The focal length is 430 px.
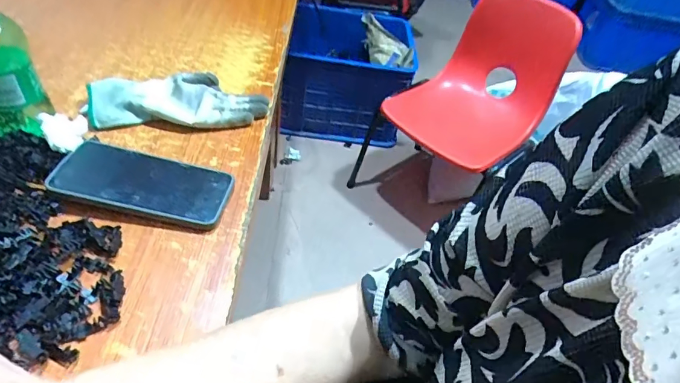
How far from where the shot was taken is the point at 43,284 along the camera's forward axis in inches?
13.79

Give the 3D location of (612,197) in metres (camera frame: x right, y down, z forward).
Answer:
(0.125, 0.003, 0.200)

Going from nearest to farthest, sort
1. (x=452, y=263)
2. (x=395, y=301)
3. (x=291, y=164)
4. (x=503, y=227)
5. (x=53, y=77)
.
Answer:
(x=503, y=227) < (x=452, y=263) < (x=395, y=301) < (x=53, y=77) < (x=291, y=164)

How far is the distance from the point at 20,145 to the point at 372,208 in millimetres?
1008

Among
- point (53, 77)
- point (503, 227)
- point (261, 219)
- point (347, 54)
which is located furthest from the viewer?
point (347, 54)

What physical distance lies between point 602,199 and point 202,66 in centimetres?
58.6

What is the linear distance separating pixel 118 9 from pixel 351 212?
2.724 feet

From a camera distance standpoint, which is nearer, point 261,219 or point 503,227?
point 503,227

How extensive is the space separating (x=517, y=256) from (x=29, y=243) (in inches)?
15.47

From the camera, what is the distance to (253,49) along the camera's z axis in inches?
28.28

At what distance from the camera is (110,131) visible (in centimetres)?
51.5

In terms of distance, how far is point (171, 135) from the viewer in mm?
525

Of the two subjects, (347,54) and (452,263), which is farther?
(347,54)

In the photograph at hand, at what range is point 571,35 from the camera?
1235 millimetres

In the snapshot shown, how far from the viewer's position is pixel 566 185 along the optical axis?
222 mm

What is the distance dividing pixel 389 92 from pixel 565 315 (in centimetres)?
143.1

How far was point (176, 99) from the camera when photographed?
0.561m

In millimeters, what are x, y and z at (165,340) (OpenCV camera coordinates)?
(-138, 118, 343)

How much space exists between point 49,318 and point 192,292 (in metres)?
0.106

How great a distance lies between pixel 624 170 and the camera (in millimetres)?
196

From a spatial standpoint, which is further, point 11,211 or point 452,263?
point 11,211

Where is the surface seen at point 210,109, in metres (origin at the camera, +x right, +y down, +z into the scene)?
(-0.161, -0.103, 0.541)

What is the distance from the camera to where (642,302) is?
16.7cm
